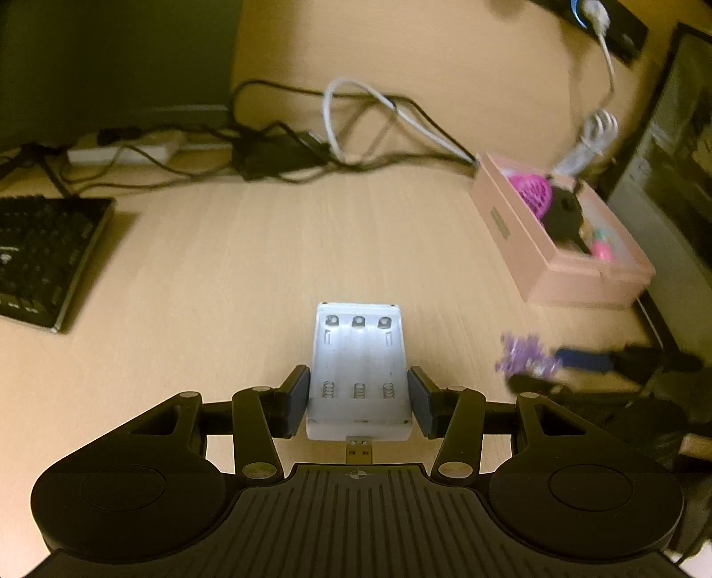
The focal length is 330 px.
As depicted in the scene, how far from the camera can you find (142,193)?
0.306 metres

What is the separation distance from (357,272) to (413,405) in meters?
0.164

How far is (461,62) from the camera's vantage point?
33.2cm

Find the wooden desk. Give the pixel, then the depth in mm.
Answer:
(232,267), 261 mm

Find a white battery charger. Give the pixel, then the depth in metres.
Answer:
(358, 374), 0.145 metres

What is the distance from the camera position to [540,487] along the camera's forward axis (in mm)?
49

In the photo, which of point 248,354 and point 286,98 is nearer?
point 248,354

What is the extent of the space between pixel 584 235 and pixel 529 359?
0.770 feet

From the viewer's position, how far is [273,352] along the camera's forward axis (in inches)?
8.53

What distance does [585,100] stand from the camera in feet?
1.147

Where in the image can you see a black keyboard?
[45, 258]

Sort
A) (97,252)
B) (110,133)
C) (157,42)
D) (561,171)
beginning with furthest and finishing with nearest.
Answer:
(561,171)
(110,133)
(97,252)
(157,42)

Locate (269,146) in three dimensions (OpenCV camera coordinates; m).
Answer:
(-0.098, -0.165, 0.347)

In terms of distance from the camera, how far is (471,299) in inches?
11.16

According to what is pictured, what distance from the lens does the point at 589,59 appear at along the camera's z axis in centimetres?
29.8

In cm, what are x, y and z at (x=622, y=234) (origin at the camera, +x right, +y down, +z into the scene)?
(35.9, -7.7, 33.8)

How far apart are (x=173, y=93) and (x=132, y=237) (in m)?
0.139

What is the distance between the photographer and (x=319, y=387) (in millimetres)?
139

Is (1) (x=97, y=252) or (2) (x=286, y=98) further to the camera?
(2) (x=286, y=98)

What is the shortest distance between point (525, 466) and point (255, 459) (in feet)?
0.190
